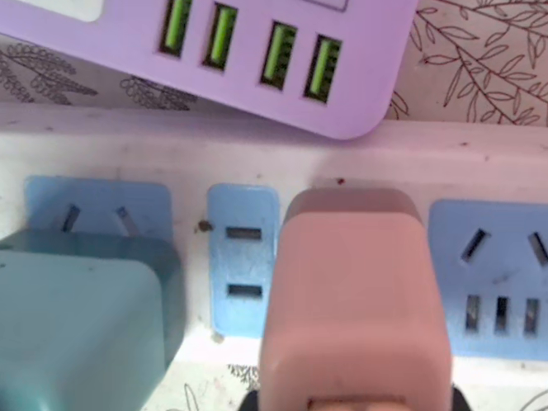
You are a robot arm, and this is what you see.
**In this picture, how far from the camera is the spot at pixel (376, 7)?**
Roughly 10.3 centimetres.

**Which has more distance from the camera: the spot at pixel (153, 88) or the spot at pixel (14, 273)?**
The spot at pixel (153, 88).

**How far does the camera sit from the spot at pixel (142, 156)?**
Roughly 12.6 centimetres.

**Between the spot at pixel (513, 88) and the spot at pixel (338, 40), which is at greater depth?**
The spot at pixel (513, 88).

**Give me the range from the camera to the spot at pixel (213, 344).**
Roughly 13.7 centimetres.

**How far off is the spot at pixel (142, 156) from the spot at pixel (14, 273)?**
Roughly 3.1 centimetres.

